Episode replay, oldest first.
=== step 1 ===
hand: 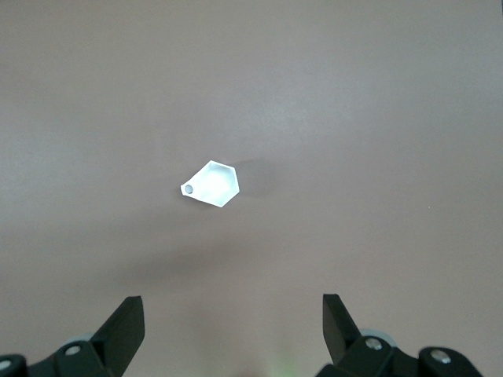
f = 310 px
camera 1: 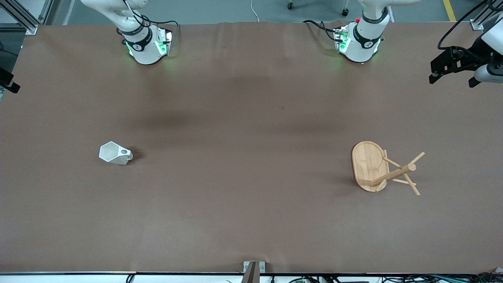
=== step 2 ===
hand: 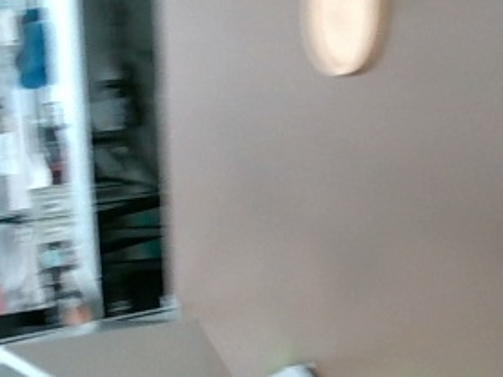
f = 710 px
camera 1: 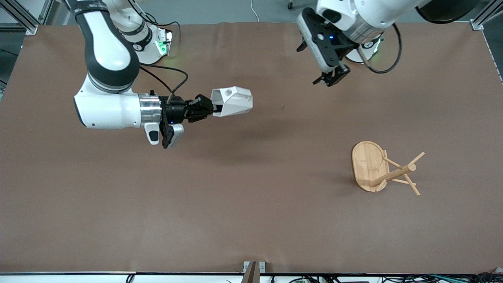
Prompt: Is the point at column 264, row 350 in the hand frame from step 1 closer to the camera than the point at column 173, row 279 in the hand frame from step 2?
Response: yes

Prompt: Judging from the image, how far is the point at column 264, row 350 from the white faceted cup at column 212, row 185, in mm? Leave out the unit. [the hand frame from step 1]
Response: 412

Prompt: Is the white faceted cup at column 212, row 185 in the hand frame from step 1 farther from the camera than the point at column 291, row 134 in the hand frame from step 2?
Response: no

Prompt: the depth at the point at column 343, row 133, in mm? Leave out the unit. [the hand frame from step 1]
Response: 644

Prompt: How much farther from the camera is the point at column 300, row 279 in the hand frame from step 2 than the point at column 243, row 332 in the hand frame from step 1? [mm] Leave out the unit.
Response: 318

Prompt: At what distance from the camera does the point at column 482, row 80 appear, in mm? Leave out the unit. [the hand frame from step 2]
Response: 612

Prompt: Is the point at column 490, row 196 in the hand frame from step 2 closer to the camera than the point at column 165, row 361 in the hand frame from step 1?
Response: yes

